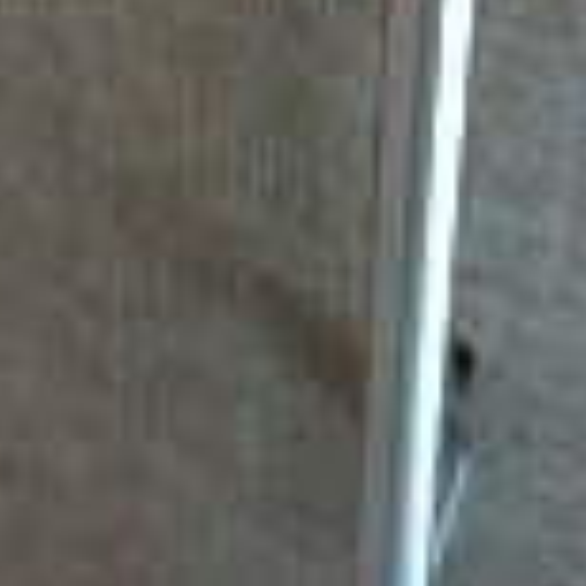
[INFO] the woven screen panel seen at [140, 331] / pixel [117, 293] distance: 0.7 cm.
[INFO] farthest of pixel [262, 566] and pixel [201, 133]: Pixel [262, 566].
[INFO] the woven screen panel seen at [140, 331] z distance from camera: 17.4 cm.
